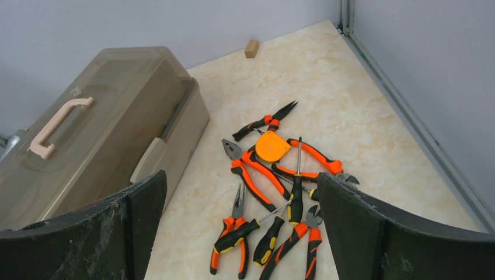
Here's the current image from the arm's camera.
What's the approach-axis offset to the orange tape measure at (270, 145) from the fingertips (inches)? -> Approximately 9.2 in.
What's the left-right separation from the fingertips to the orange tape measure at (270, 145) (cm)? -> Maybe 4.9 cm right.
